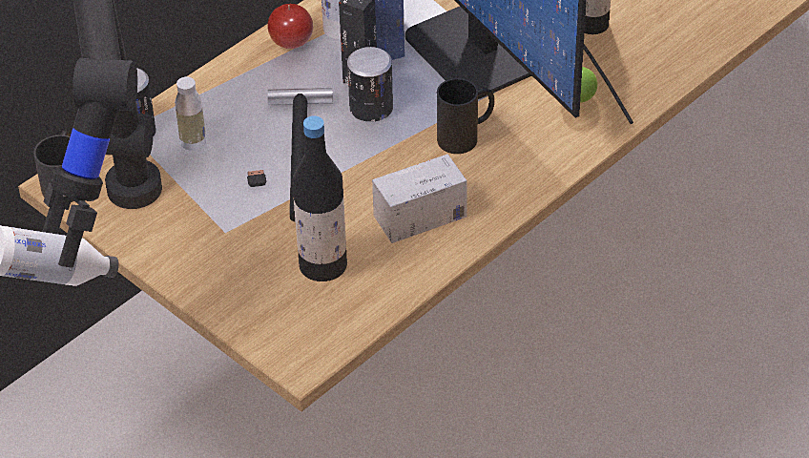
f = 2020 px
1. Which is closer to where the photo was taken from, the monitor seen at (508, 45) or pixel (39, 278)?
pixel (39, 278)
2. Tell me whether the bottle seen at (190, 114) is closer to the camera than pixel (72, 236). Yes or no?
no
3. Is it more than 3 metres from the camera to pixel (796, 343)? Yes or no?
yes
